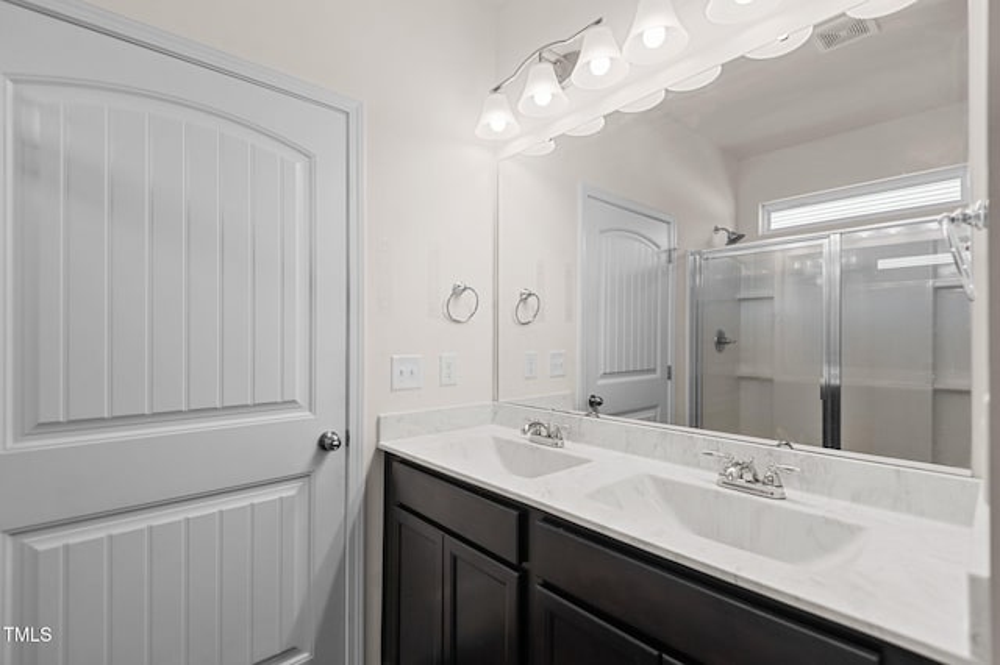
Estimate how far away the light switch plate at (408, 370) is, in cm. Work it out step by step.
Edge pixels: (406, 354), (406, 390)
Physical size: about 12.8 cm
Size in pixels = 390 - 354 = 36 px
Focal length: about 490 px
Distance = focal length * physical size / size in pixels = 490 * 12.8 / 36 = 174.2 cm
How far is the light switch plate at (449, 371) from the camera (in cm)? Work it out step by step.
Edge pixels: (447, 352), (448, 386)
Physical size: about 12.9 cm
Size in pixels = sqrt((448 - 447)^2 + (386 - 352)^2) = 34 px
Distance = focal length * physical size / size in pixels = 490 * 12.9 / 34 = 185.9 cm
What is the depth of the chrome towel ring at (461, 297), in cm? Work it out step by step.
Edge pixels: (461, 283), (461, 324)
Physical size: about 16.1 cm
Size in pixels = 324 - 283 = 41 px
Distance = focal length * physical size / size in pixels = 490 * 16.1 / 41 = 192.4 cm
